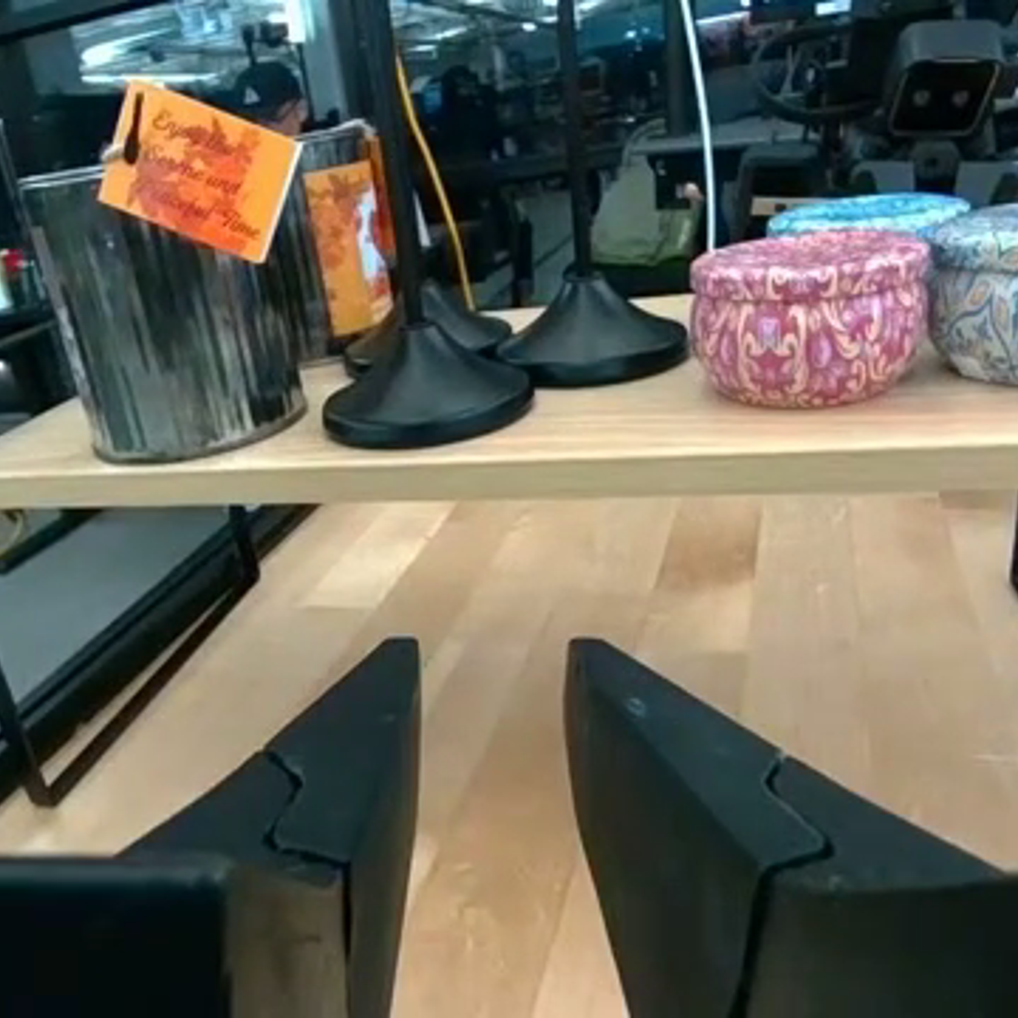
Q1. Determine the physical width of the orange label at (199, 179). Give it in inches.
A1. 1.9

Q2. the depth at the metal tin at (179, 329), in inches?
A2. 11.2

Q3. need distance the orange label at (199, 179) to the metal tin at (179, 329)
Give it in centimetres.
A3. 4.6

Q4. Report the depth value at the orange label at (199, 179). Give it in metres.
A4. 0.261

